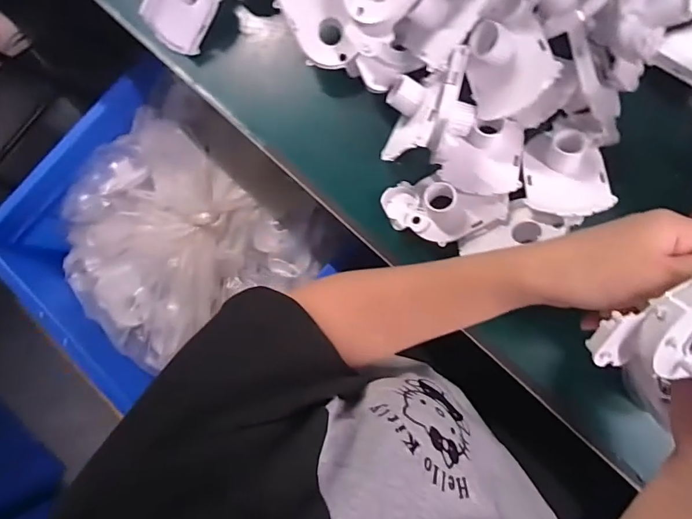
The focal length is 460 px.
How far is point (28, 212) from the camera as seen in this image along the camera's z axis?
0.66 metres

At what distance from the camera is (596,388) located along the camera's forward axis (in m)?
0.40

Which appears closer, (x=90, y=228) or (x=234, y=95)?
(x=234, y=95)

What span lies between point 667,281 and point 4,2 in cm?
137.1

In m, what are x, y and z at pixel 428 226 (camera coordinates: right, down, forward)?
(0.074, -0.029, 0.406)

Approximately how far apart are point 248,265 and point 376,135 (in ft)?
0.99

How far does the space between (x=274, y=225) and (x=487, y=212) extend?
322 millimetres

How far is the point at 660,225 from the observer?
0.859ft

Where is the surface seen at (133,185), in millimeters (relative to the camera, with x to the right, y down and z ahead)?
(-311, -109, 665)

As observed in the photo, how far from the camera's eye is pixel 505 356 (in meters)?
0.41

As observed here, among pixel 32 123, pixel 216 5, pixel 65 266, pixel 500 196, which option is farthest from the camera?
pixel 32 123

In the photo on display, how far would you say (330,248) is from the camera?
0.65m

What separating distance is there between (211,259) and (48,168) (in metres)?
0.28

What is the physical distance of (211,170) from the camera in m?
0.64

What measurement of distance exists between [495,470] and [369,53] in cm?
35.5

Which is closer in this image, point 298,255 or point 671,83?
point 671,83

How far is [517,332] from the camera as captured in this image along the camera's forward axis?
0.40 m

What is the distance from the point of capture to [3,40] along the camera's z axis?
1.05 m

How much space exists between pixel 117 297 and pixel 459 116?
0.52 m

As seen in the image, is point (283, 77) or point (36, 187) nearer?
point (283, 77)

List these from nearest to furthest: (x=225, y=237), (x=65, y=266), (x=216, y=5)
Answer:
(x=216, y=5) → (x=225, y=237) → (x=65, y=266)

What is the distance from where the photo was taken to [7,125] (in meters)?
1.27

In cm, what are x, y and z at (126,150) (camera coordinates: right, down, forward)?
(-32.5, -16.2, 67.5)
